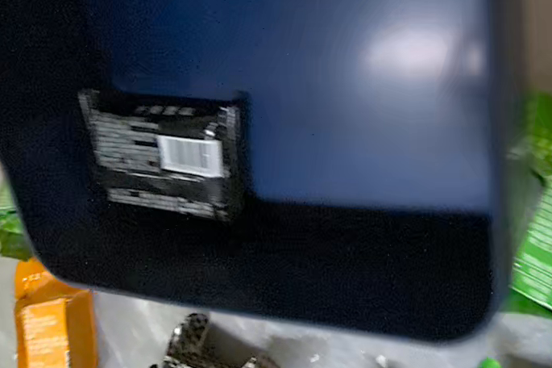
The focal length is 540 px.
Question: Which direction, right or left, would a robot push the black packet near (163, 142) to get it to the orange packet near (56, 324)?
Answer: left

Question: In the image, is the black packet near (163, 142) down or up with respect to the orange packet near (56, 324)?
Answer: up

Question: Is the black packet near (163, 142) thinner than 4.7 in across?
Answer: Yes

